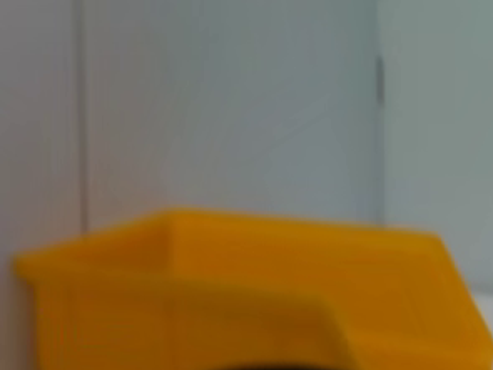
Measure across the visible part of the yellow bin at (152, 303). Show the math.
Physical size ≈ 23.7 cm
Opposite edges: (37, 328), (487, 328)
Apparent size = 487 - 37 = 450 px
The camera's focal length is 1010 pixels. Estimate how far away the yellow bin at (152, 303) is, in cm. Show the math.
Distance from the camera = focal length · physical size / apparent size = 1010 · 23.7 / 450 = 53.2 cm
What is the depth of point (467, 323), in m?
0.56
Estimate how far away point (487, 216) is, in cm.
89.6
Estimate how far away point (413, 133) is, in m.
0.92
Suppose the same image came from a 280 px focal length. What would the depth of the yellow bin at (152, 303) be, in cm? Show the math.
Distance from the camera = focal length · physical size / apparent size = 280 · 23.7 / 450 = 14.7 cm
